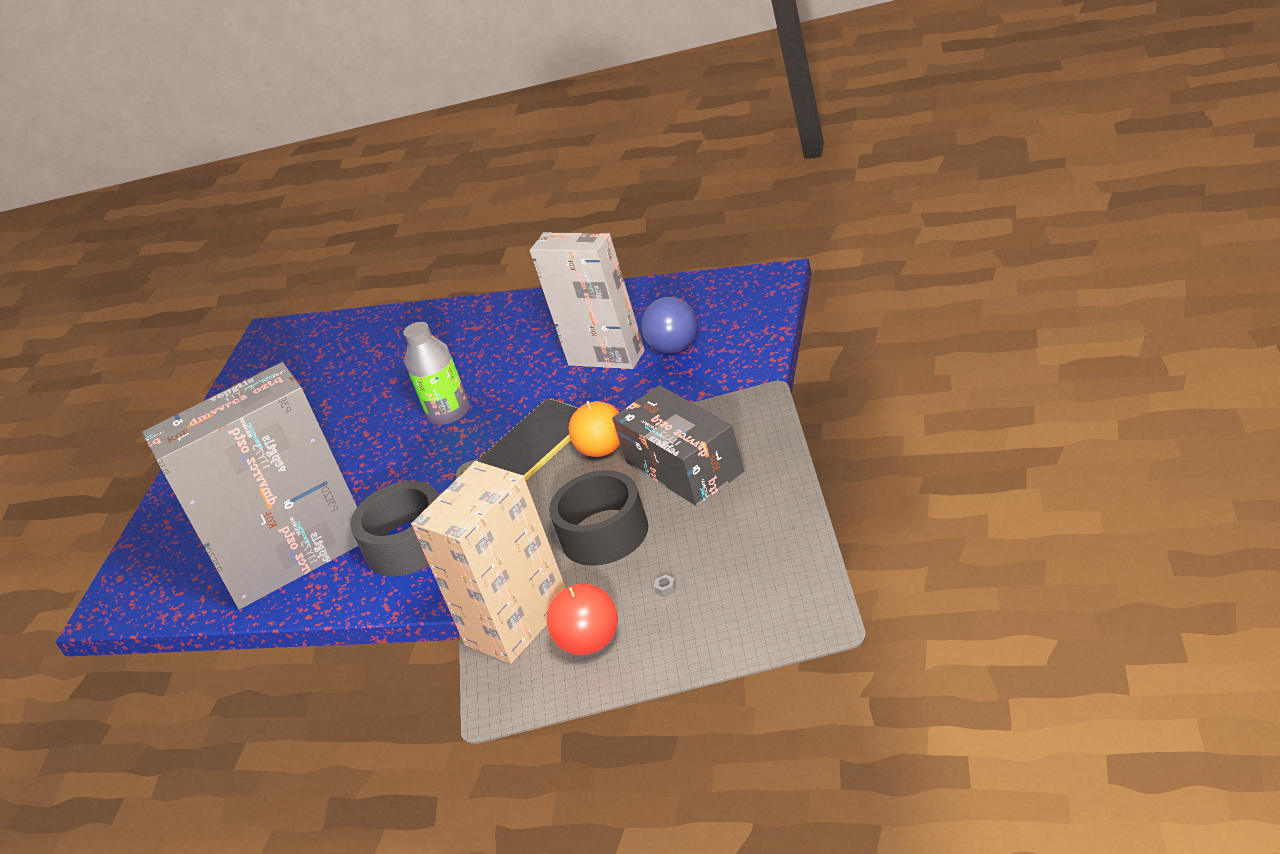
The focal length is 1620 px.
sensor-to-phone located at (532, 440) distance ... 1.8 m
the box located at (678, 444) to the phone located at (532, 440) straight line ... 0.2 m
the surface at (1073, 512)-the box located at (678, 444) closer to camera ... the box located at (678, 444)
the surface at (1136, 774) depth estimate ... 2.0 m
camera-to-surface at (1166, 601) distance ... 2.3 m
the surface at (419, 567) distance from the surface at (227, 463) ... 0.2 m
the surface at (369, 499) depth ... 1.8 m
